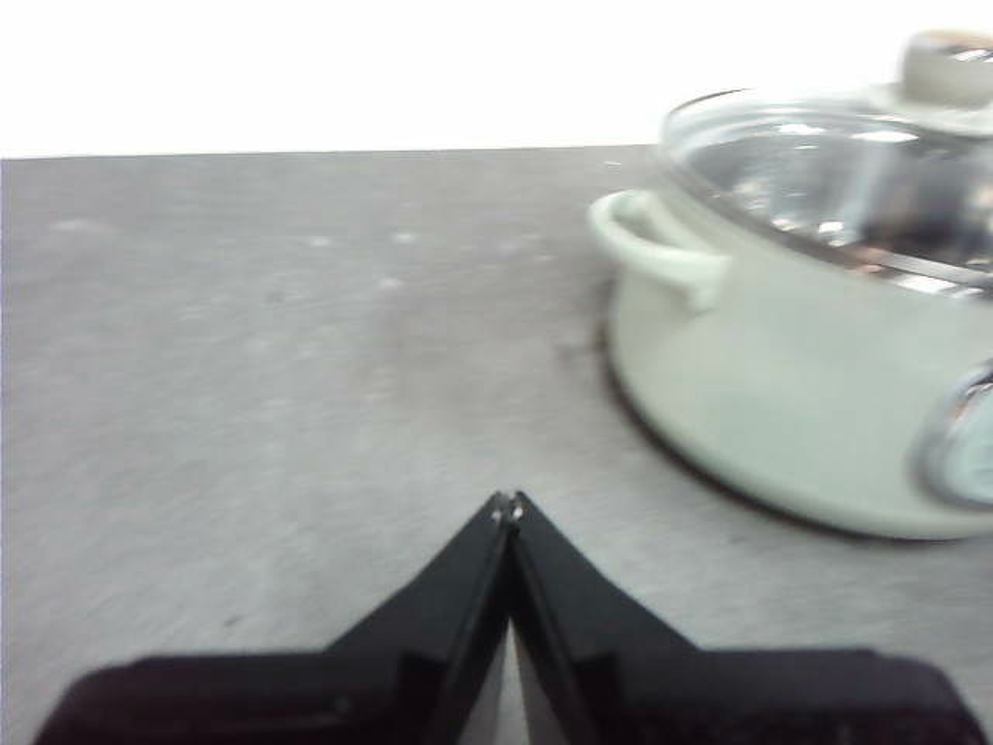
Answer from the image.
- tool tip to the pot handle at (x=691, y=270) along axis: 0.166 m
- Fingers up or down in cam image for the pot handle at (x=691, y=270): Up
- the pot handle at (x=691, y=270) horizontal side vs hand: Right
